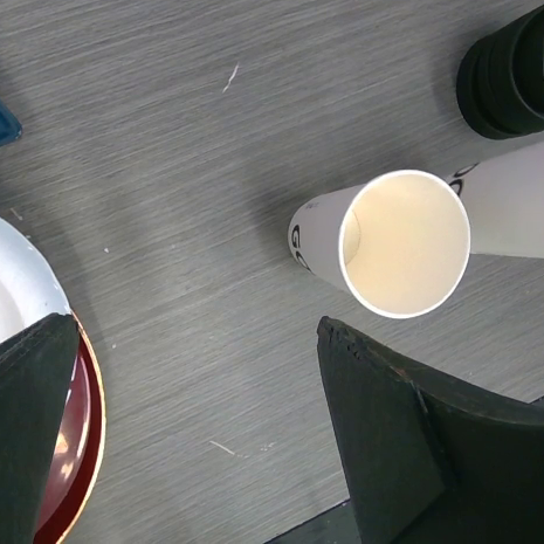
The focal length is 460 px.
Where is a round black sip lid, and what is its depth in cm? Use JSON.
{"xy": [517, 76], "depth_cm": 33.2}
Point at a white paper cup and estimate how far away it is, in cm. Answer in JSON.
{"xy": [521, 195], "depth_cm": 27.5}
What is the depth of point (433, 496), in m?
0.075
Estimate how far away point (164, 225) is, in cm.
34.6
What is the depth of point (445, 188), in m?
0.269
